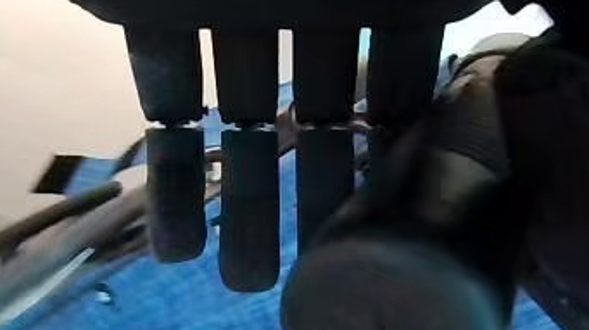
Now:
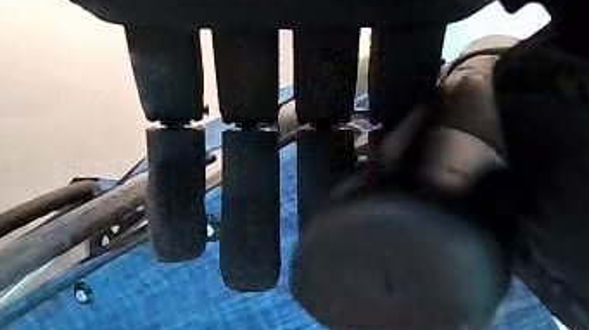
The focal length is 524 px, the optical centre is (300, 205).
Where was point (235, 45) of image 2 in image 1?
on the gripper
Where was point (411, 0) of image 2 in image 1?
on the gripper
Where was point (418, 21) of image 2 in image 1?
on the gripper
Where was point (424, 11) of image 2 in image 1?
on the gripper
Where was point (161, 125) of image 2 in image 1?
on the gripper
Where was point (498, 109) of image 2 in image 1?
on the gripper
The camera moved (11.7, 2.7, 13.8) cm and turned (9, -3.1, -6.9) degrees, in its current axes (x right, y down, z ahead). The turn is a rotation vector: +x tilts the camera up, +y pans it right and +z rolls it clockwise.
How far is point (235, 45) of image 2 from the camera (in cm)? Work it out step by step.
In image 1: it moves with the camera, so can't triangulate
Estimated depth: about 11.5 cm
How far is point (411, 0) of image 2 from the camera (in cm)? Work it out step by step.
In image 1: it moves with the camera, so can't triangulate
Estimated depth: about 7.9 cm
